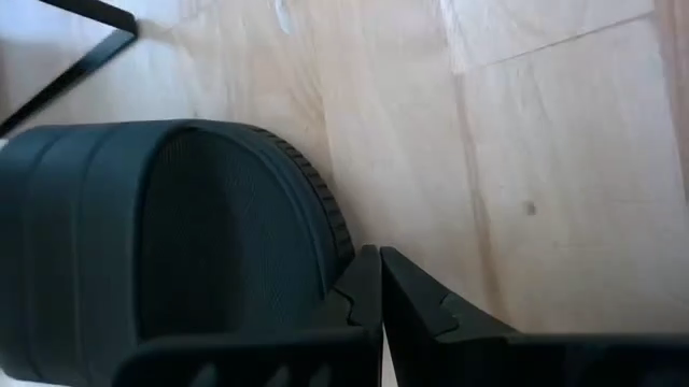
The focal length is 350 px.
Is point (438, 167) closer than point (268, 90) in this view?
Yes

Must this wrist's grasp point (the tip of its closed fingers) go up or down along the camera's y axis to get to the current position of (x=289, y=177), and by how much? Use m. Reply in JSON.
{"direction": "up", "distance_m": 0.026}

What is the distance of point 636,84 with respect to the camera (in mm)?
81

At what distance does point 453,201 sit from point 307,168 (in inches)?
2.01

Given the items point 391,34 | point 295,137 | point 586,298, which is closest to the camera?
point 586,298

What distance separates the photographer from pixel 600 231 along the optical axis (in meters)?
0.086

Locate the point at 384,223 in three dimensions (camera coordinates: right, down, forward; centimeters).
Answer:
(1.2, 0.8, 11.5)

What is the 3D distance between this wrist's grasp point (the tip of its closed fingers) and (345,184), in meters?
0.029

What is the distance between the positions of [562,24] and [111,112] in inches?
8.59

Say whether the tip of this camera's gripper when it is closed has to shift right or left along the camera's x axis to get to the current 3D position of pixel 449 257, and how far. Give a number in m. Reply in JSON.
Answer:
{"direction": "right", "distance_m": 0.021}

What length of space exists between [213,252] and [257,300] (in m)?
0.024

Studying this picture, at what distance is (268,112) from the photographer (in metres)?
0.138

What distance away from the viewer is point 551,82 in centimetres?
9.0

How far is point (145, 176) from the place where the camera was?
0.121m

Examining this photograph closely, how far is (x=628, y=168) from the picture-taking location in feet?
0.271

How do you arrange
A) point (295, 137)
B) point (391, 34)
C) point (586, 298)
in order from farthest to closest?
point (295, 137), point (391, 34), point (586, 298)

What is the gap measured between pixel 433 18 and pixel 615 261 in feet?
0.271

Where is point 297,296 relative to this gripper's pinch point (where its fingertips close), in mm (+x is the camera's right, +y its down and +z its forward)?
(-26, 13, 5)

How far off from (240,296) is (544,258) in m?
0.099

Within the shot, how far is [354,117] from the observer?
119 mm

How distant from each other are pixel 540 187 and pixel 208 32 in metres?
0.147

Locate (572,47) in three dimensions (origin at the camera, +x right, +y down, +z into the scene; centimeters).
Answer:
(5.7, -3.8, 8.7)

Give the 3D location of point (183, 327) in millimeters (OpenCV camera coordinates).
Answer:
(-60, 47, 126)

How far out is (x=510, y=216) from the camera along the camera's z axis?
0.096 metres

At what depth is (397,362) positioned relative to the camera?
0.084 meters

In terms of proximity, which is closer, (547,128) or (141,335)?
(547,128)

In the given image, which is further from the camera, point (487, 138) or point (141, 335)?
point (141, 335)
